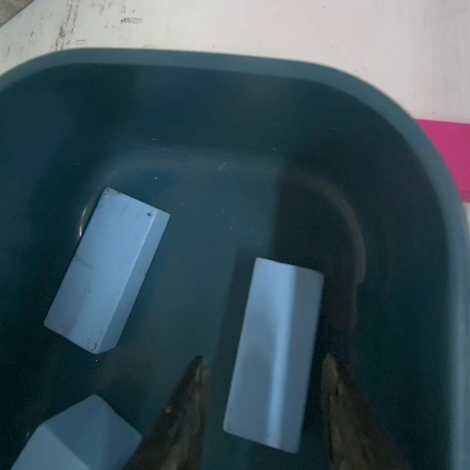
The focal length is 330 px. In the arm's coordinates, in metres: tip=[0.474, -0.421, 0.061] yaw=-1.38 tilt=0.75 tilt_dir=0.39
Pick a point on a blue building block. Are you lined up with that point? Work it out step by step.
Blue building block: at (274, 354)
Where the gripper would land if it went straight down: (283, 349)
Error right in the image ≈ -0.004 m
Error up in the image ≈ -0.002 m
Image right, in the arm's axes = (cos(yaw), sin(yaw)) = (cos(-1.38), sin(-1.38)) = (0.190, -0.982)
Image up, in the arm's axes = (-sin(yaw), cos(yaw)) = (0.982, 0.190)
Move = error right × image right + error up × image up = -0.004 × (0.190, -0.982) + (-0.002) × (0.982, 0.190) = (-0.003, 0.004) m
Target = tip + move = (0.474, -0.421) + (-0.003, 0.004) = (0.471, -0.417) m
Distance to move = √((-0.003)² + 0.004²) = 0.005 m
Lined up (within 0.02 m)? 0.005 < 0.02, so yes
